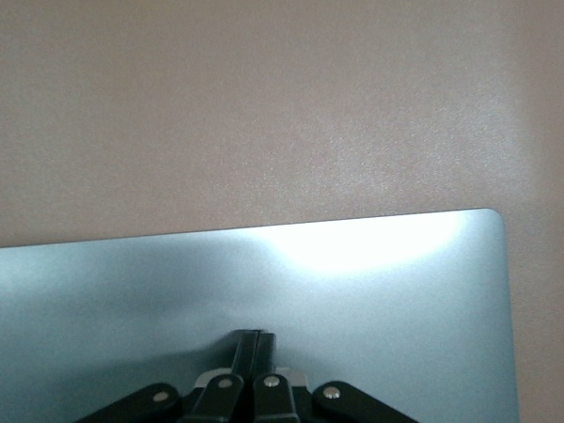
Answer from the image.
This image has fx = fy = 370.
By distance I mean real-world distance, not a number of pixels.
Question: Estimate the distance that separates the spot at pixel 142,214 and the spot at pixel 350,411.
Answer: 119 mm

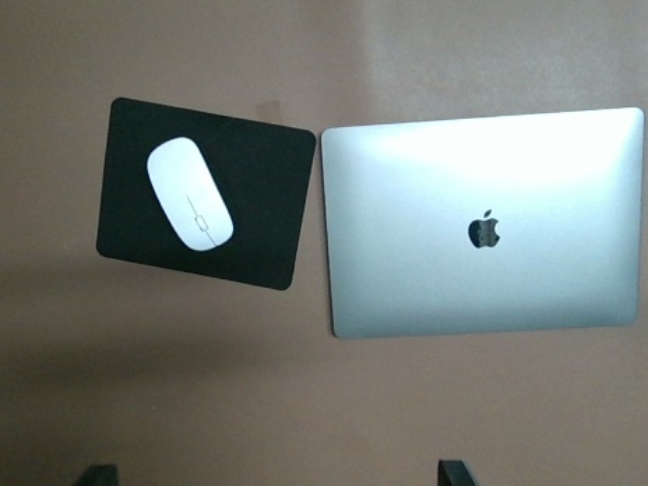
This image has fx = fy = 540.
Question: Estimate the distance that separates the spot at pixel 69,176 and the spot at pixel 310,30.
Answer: 280 mm

